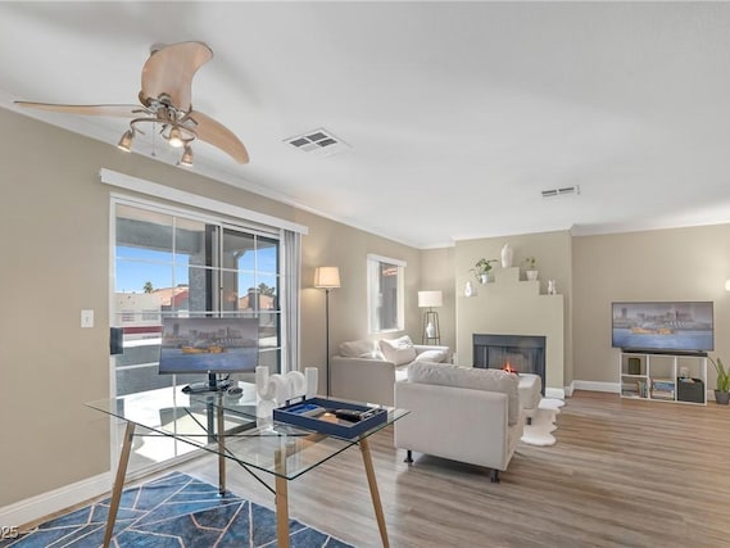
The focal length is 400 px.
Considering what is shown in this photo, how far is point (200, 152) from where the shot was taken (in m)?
3.15

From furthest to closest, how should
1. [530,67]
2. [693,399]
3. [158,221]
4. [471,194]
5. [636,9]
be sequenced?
[693,399] > [471,194] > [158,221] > [530,67] > [636,9]

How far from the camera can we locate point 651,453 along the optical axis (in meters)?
3.56

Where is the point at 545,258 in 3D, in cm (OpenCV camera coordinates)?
(277, -24, 618)

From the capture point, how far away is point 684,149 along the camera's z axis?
318cm

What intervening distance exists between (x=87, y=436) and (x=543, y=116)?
365 centimetres

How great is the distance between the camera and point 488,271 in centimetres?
650

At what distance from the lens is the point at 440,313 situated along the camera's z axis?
301 inches

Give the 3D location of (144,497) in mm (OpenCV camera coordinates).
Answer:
(-1497, 1512, 2667)

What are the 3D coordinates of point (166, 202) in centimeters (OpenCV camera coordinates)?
(-160, -58, 317)

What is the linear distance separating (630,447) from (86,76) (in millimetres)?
5003

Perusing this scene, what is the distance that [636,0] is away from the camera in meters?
1.62

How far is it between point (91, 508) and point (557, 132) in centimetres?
398

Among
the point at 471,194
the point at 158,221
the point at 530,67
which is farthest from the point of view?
the point at 471,194

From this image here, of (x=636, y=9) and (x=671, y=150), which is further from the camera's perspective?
(x=671, y=150)

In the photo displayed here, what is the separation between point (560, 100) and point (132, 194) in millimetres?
2971

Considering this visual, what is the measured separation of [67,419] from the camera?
2.51 m

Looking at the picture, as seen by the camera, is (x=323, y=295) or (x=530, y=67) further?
(x=323, y=295)

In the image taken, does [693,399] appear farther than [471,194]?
Yes

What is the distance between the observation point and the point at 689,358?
570cm

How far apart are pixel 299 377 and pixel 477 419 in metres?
1.47

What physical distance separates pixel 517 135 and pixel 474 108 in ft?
1.89

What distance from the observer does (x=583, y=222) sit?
234 inches
